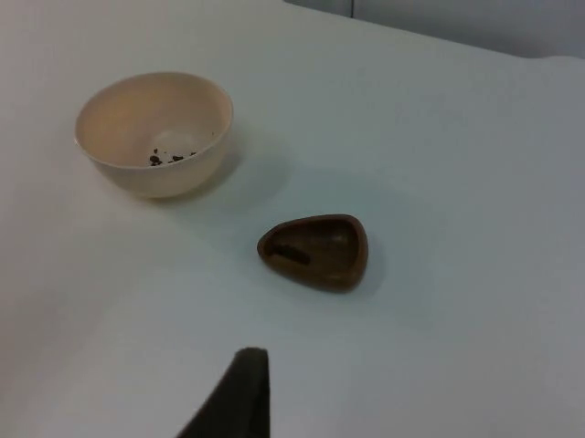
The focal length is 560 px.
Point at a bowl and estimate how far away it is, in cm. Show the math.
Pixel: (165, 172)
Edges: (75, 135), (230, 135)
Size in the image = 230 - 75 = 155 px
Physical size: about 14.0 cm
Depth = focal length * physical size / size in the image = 560 * 14.0 / 155 = 50.6 cm
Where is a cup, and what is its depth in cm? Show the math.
Pixel: (328, 251)
Edges: (258, 253), (367, 253)
Size in the image = 367 - 258 = 109 px
Physical size: about 9.4 cm
Depth = focal length * physical size / size in the image = 560 * 9.4 / 109 = 48.3 cm
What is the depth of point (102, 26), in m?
0.770
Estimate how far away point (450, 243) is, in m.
0.503
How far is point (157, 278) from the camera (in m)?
0.486
